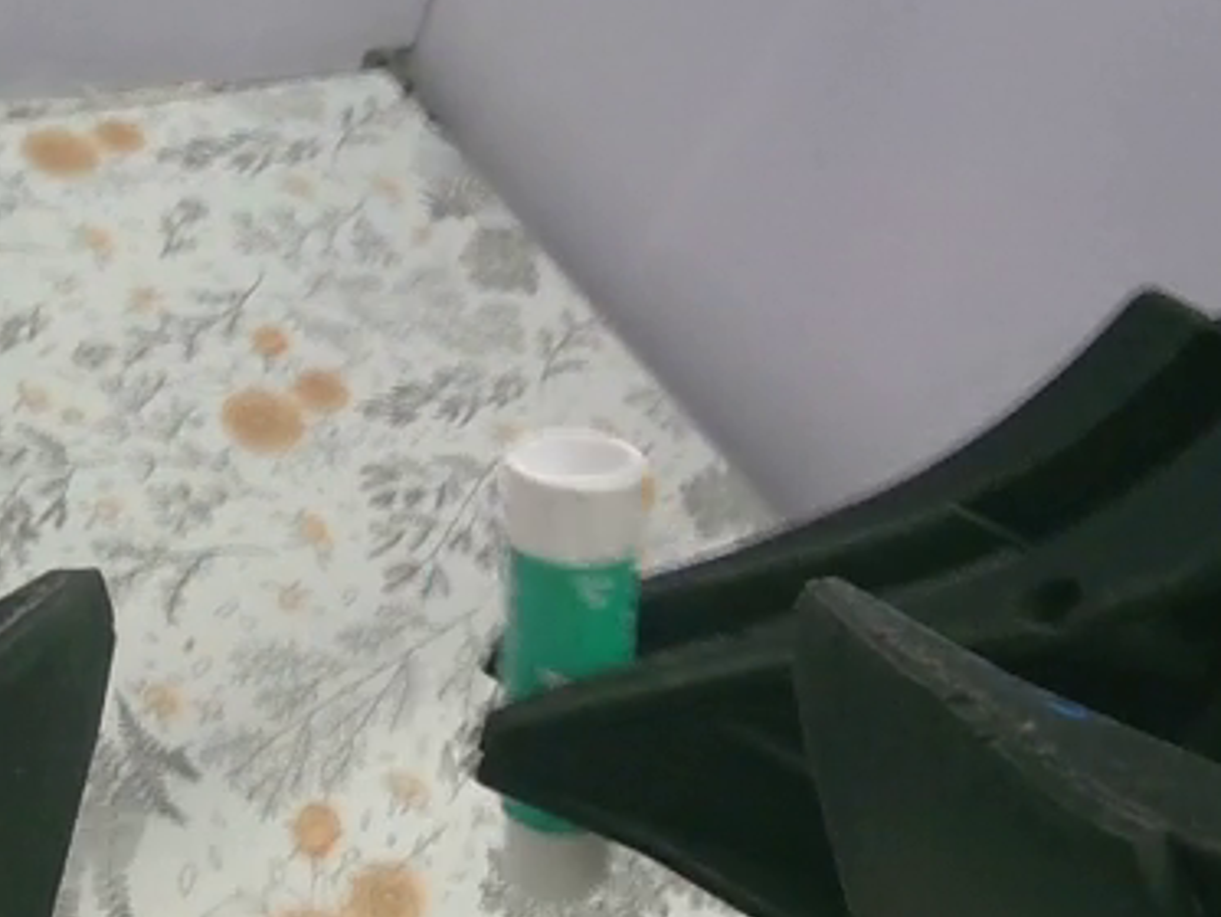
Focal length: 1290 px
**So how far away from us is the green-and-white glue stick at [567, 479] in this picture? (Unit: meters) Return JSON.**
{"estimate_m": 0.174}

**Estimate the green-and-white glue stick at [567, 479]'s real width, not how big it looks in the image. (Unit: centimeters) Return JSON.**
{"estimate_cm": 1.8}

